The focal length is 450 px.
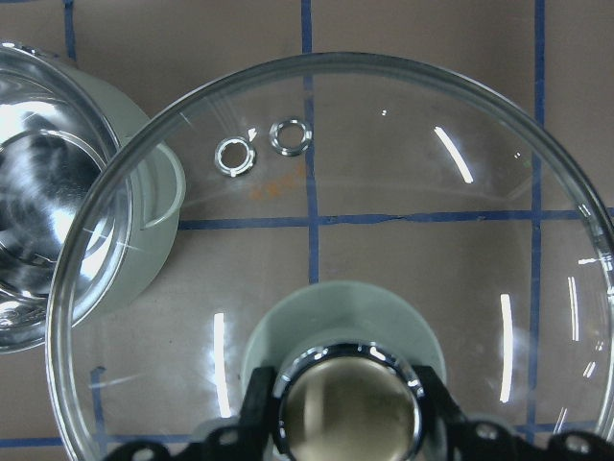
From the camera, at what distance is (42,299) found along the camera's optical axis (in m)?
0.41

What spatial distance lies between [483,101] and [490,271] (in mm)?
325

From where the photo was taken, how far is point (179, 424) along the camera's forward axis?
489 millimetres

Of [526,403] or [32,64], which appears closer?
[32,64]

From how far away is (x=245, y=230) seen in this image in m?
0.47

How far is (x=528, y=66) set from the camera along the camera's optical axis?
450 millimetres

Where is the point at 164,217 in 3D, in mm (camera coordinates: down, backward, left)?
(-10, -350, 113)

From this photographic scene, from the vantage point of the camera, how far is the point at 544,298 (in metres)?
0.47

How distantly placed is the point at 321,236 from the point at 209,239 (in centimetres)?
11.8

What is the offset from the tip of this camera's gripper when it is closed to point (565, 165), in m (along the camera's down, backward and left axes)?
(-0.084, -0.021, -0.093)

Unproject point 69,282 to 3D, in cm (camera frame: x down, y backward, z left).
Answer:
(2.2, -18.5, 9.9)

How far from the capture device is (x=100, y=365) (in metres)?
0.48

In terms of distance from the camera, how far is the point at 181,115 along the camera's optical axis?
18.7 centimetres

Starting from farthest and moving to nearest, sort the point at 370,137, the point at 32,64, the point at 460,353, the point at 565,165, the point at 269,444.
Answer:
1. the point at 460,353
2. the point at 370,137
3. the point at 32,64
4. the point at 565,165
5. the point at 269,444

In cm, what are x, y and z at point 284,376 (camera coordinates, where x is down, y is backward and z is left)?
(4.3, -13.2, 0.7)

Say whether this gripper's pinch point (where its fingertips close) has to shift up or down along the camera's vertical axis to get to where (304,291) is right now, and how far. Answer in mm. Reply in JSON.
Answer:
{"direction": "up", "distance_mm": 36}

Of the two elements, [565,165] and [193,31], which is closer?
[565,165]

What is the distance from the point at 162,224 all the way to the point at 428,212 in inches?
10.39

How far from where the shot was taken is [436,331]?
0.48 m

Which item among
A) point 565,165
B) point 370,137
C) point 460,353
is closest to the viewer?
point 565,165

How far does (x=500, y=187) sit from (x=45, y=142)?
0.45 meters

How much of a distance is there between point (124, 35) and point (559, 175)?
1.420 ft

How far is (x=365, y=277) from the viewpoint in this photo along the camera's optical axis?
18.61 inches

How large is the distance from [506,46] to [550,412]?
0.39 m

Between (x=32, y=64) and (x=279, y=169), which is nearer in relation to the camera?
(x=32, y=64)

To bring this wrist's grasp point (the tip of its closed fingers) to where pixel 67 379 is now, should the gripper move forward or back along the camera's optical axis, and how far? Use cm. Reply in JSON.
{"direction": "forward", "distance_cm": 2.7}

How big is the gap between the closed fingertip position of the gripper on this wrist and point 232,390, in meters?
0.35
